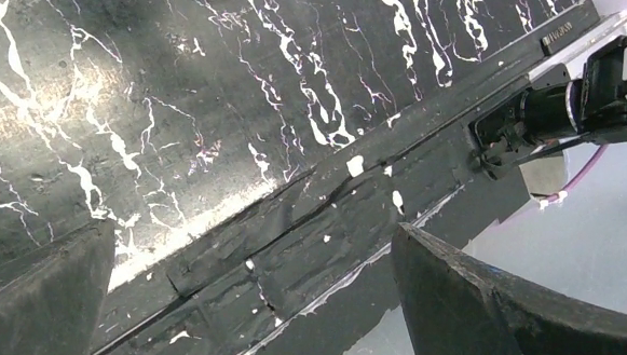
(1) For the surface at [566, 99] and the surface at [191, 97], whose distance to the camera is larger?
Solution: surface at [566, 99]
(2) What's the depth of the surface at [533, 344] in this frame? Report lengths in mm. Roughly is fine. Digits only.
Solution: 79
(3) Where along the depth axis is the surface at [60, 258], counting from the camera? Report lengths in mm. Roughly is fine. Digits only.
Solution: 104
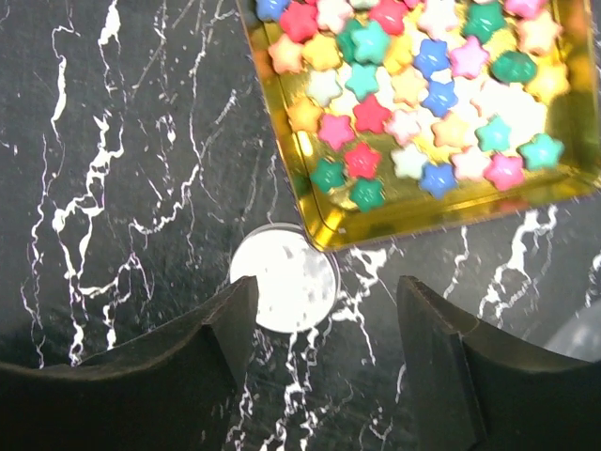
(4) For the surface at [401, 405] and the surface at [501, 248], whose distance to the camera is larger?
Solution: surface at [401, 405]
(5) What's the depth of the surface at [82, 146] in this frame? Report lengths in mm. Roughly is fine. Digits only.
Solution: 329
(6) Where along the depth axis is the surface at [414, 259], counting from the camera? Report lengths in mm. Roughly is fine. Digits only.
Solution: 287
